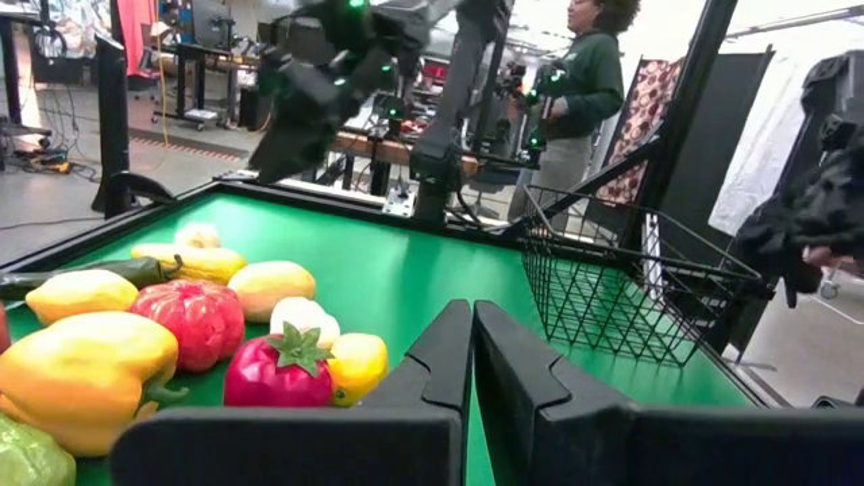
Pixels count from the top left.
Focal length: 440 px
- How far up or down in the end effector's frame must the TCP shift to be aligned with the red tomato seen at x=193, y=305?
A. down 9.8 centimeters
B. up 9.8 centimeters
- A. down 9.8 centimeters
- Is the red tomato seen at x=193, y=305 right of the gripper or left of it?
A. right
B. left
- B. left
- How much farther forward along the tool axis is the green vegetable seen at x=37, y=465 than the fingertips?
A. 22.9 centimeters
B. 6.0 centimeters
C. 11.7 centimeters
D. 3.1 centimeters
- B. 6.0 centimeters
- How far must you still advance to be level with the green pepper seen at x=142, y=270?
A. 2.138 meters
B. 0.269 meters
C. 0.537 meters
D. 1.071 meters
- B. 0.269 meters
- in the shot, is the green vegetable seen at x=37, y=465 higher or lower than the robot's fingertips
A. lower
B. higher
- A. lower
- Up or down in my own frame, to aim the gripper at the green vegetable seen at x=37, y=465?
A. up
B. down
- B. down
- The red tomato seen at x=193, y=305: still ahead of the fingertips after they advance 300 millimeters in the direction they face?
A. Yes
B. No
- B. No
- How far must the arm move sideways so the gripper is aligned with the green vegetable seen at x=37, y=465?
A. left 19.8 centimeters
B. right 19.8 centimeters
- A. left 19.8 centimeters
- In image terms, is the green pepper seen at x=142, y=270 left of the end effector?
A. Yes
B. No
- A. Yes
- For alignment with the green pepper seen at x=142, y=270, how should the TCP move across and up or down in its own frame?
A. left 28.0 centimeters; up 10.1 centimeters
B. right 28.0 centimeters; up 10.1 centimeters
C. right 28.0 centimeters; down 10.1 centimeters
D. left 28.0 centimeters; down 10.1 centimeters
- D. left 28.0 centimeters; down 10.1 centimeters
